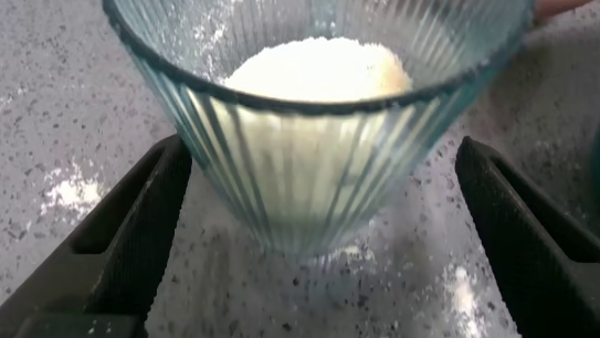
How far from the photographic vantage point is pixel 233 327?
13.5 centimetres

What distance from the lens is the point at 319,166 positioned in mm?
66

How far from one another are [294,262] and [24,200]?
124 millimetres

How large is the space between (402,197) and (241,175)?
10.5 centimetres

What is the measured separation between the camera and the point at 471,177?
11.2 cm

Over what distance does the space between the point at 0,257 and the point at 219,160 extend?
134 millimetres

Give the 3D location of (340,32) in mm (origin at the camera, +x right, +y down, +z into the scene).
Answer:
(15, -52, 134)

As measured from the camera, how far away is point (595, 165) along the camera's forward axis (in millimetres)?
157

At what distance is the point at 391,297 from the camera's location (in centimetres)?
14.2

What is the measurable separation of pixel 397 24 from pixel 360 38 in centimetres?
1.8

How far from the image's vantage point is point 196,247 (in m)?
0.149

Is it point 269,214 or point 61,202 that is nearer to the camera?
point 269,214

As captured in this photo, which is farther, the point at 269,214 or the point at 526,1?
the point at 269,214

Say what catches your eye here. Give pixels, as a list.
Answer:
- white powder (315, 67)
- cup (315, 96)

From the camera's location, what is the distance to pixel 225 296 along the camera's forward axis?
14.0cm

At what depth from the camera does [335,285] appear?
143 millimetres

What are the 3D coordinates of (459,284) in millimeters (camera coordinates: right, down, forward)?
(64, 46, 145)

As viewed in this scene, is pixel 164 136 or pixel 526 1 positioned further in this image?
pixel 164 136
